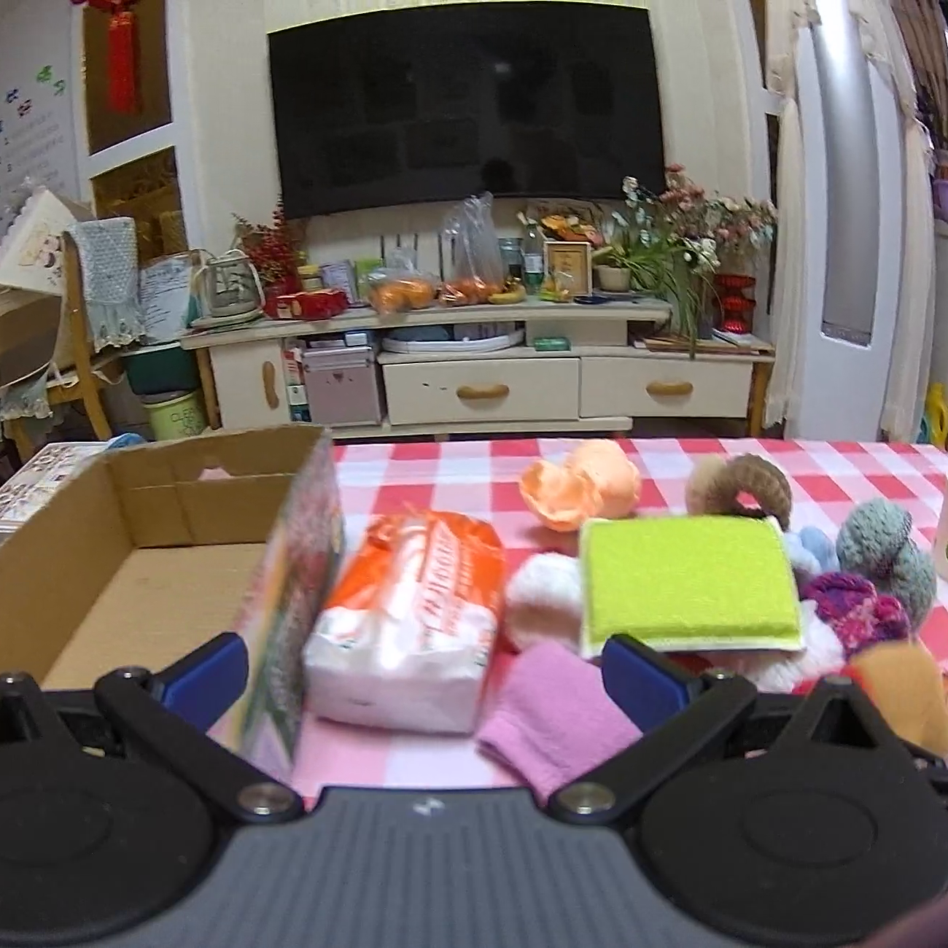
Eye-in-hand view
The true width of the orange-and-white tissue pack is 9.3 cm.
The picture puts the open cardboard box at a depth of 43.0 cm.
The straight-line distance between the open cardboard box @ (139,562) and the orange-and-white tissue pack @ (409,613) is 29.6 cm.
